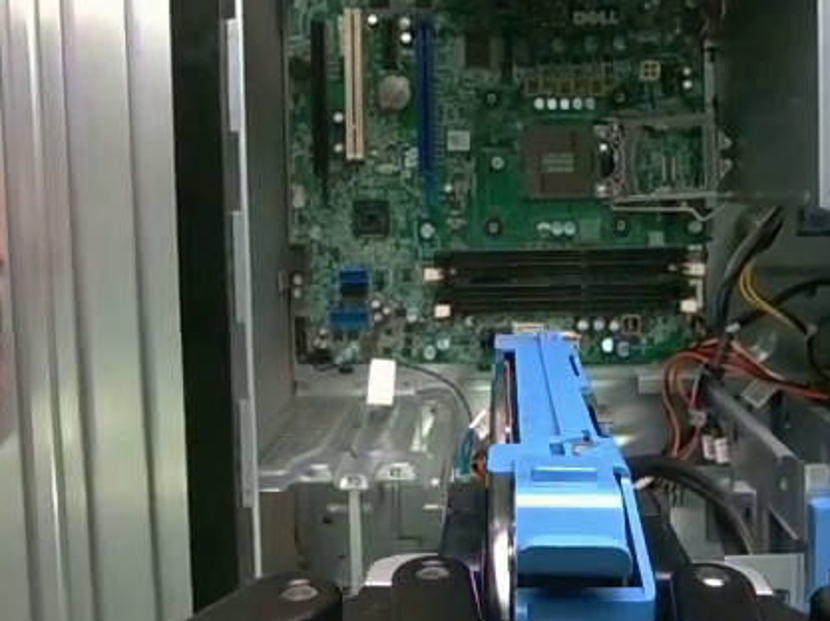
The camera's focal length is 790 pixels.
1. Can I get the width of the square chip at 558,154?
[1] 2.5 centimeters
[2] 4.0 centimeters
2
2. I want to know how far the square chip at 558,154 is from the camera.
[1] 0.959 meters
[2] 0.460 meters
2
